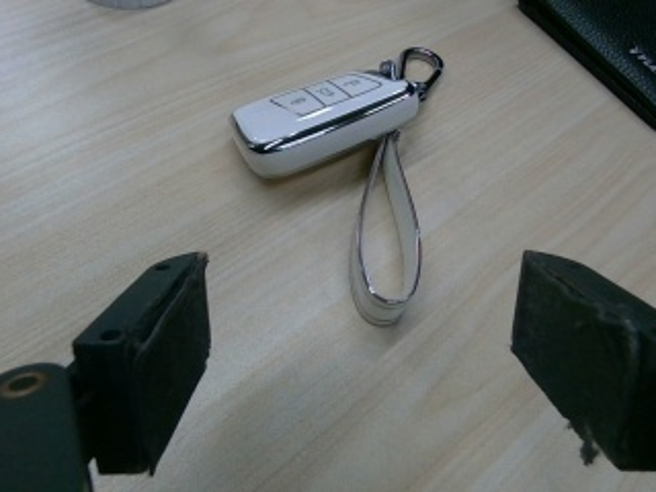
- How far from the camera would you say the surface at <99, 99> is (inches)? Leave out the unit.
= 7.3
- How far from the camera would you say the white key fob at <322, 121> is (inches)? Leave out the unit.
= 6.1
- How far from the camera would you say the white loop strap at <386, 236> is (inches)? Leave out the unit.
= 6.4
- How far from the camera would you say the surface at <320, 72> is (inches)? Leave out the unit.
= 8.2
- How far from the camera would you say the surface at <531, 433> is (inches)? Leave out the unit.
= 5.1
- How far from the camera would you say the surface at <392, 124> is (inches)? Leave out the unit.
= 6.5
